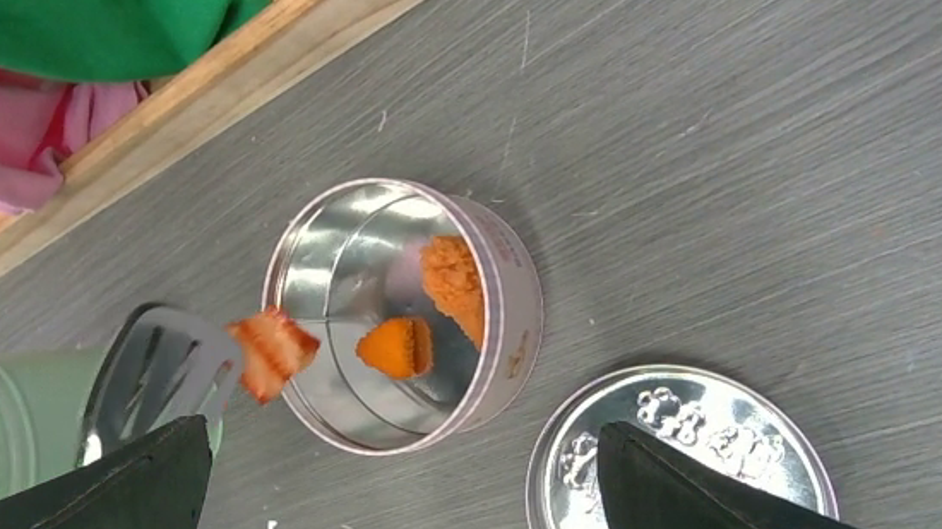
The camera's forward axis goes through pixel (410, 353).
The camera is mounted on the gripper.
Q: Relative to the point where the closed fingertips meet, find the position of the food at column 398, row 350 along the camera axes x right, y up, z backward. Give the answer in cm.
A: (-0.5, 2.0, -21.9)
